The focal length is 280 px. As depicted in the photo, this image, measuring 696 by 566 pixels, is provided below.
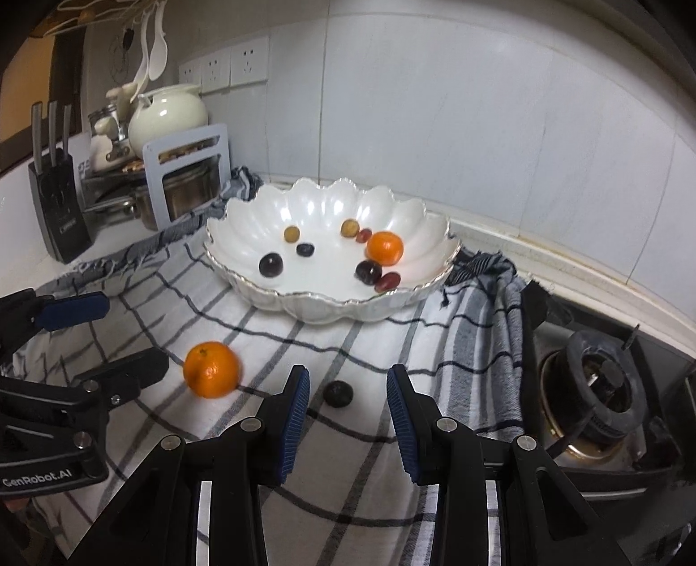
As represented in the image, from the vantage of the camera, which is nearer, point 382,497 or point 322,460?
point 382,497

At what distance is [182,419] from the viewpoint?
0.170 meters

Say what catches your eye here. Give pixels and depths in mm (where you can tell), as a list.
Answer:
- gas burner [599, 384]
- scalloped white bowl [434, 281]: 227 mm
- small dark fruit [338, 393]: 195 mm

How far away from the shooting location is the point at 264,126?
1.424 feet

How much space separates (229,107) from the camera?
428mm

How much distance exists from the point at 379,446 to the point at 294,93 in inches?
19.63

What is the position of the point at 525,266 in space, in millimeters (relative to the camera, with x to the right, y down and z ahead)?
(287, -30, 381)

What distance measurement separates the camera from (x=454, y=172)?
1.216 ft

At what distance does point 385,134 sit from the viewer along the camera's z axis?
0.377 meters

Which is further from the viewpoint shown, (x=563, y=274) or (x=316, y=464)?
(x=563, y=274)

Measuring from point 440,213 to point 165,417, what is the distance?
17.45 inches

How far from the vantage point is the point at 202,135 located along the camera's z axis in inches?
15.01

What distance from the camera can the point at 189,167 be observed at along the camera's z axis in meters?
0.398

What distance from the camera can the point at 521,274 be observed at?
1.231 ft

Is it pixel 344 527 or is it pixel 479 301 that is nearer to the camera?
pixel 344 527

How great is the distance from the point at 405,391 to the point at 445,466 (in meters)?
0.037

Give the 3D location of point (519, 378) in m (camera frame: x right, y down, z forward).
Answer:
(0.135, 0.073, 0.176)

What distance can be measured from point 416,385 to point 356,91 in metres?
0.405
